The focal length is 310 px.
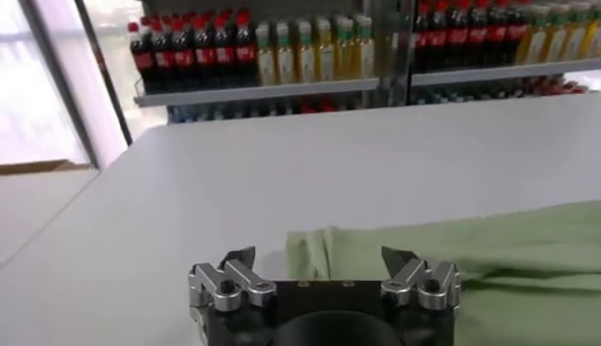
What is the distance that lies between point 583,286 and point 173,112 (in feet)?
4.68

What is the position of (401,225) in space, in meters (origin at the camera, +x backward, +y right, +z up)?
(-0.343, 0.109, -0.054)

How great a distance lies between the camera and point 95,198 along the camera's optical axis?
0.42m

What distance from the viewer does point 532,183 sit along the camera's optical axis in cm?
39.5

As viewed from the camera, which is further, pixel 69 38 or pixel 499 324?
pixel 69 38

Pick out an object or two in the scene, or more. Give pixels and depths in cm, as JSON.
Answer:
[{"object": "white table", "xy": [282, 179], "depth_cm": 44.1}, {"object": "green polo shirt", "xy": [470, 254], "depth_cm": 28.9}]

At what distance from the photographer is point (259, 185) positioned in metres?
0.43

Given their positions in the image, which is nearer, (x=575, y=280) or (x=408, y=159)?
(x=575, y=280)

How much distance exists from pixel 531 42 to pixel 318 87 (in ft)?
2.60

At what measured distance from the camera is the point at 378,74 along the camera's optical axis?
43.85 inches

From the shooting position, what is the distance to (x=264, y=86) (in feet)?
3.64

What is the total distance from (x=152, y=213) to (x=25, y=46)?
1801 mm

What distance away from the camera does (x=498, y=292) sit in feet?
0.85

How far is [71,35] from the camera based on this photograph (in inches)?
60.36

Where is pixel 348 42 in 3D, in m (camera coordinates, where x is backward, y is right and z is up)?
(-1.089, 0.160, 0.471)

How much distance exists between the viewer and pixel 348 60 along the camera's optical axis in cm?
111.5

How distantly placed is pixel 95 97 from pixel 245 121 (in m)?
1.52

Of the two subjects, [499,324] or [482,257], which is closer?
[499,324]
